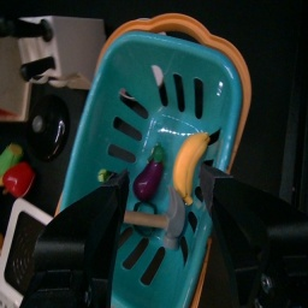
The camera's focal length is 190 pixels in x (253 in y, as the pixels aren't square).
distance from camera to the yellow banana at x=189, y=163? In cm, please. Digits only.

29.4

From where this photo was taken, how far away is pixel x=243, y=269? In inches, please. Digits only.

4.0

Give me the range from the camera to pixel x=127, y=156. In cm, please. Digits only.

34.4

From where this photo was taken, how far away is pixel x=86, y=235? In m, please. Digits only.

0.073

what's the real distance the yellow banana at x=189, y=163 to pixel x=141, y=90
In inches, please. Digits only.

4.8

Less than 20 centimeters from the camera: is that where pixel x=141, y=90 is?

Nope

